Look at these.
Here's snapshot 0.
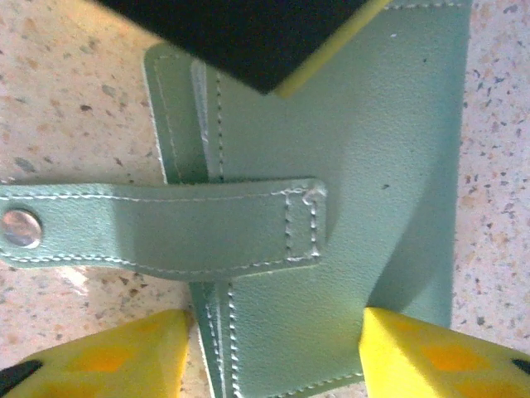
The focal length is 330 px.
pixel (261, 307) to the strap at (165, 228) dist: 31 millimeters
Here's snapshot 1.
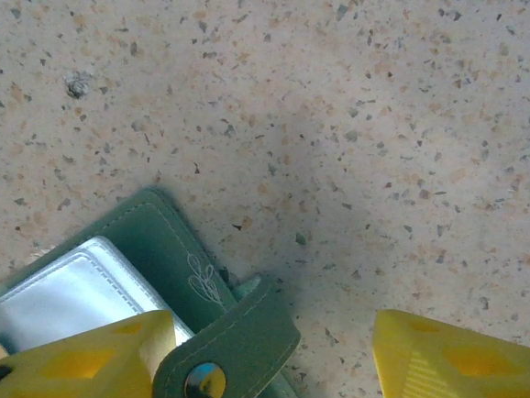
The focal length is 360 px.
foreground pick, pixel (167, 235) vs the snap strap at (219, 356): the snap strap at (219, 356)
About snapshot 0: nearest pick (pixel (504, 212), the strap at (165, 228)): the strap at (165, 228)
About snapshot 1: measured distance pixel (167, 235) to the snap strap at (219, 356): 44 millimeters
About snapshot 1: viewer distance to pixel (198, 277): 113 millimeters
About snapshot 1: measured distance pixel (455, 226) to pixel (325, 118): 53 millimeters
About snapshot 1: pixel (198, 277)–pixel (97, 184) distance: 43 millimeters
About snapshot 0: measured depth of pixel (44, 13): 73 millimeters
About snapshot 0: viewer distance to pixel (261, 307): 83 millimeters
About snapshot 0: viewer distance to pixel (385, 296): 90 millimeters
